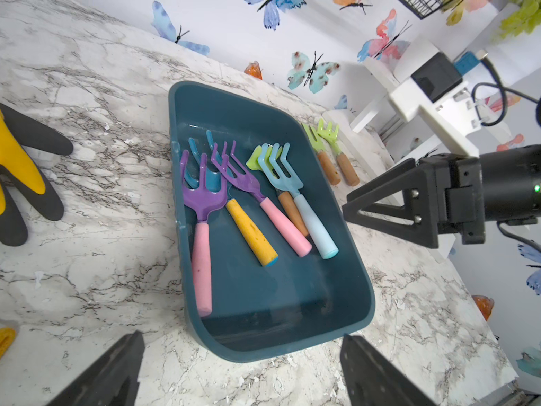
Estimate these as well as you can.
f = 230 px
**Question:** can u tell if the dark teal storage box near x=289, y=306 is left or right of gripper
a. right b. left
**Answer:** a.

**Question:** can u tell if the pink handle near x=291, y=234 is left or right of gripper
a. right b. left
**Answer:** a.

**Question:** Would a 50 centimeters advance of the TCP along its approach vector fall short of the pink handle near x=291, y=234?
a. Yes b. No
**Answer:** b.

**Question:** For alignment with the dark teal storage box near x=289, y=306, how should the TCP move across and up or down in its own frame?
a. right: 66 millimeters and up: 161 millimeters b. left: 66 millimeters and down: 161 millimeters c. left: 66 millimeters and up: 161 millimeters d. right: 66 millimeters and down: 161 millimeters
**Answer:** d.

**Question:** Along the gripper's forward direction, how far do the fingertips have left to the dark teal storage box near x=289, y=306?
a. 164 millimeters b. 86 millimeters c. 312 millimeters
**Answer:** a.

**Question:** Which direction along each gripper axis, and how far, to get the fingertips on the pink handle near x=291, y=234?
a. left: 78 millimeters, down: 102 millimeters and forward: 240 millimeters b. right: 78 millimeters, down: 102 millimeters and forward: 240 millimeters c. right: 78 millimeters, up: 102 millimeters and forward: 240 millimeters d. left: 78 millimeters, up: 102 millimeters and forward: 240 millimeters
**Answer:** b.

